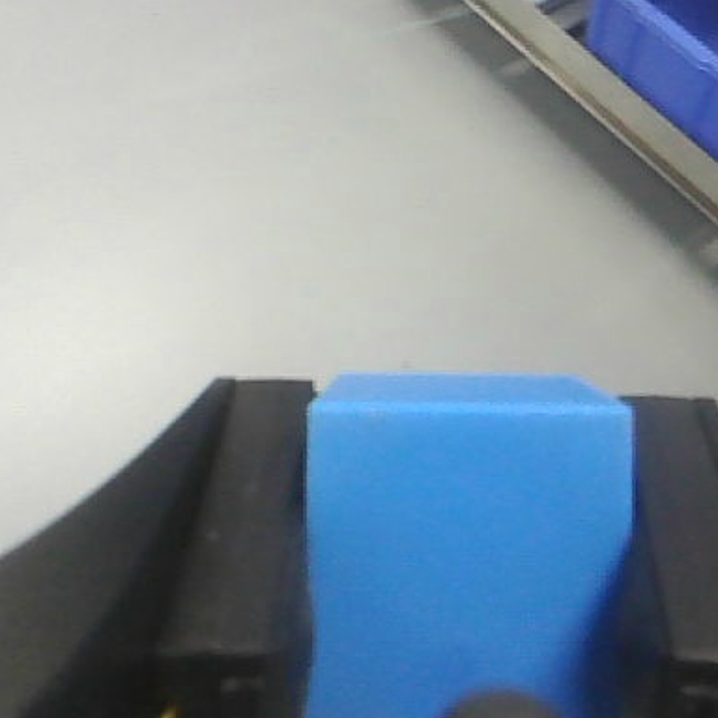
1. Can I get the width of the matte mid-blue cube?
1.4 inches.
